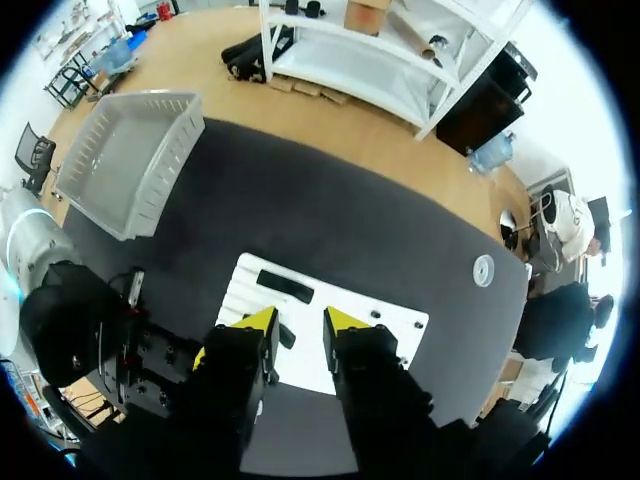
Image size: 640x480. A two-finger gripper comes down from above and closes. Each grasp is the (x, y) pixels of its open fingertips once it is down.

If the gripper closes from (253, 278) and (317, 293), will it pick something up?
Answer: Yes

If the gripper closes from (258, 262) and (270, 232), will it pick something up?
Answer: No

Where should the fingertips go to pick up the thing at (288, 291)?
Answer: [[279, 299], [291, 269]]

